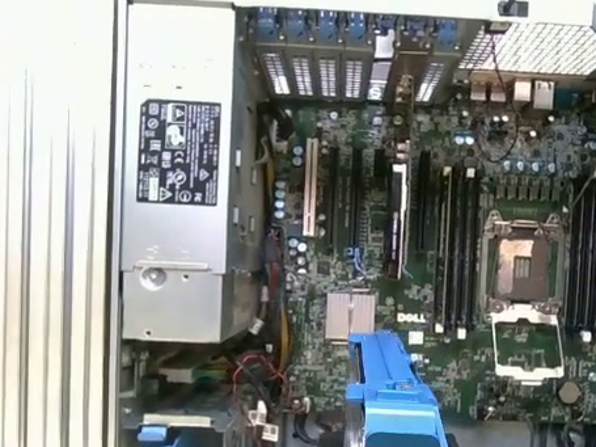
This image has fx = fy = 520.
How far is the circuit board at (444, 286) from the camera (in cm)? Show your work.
Physical size ≈ 27.4 cm
Endpoints: (441, 404), (449, 107)
Size in the image = √((449 - 441)² + (404 - 107)²) = 297 px
Distance = focal length · physical size / size in the image = 520 · 27.4 / 297 = 48.0 cm
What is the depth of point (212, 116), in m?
0.32
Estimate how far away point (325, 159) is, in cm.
46.6
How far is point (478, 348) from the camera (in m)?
0.48
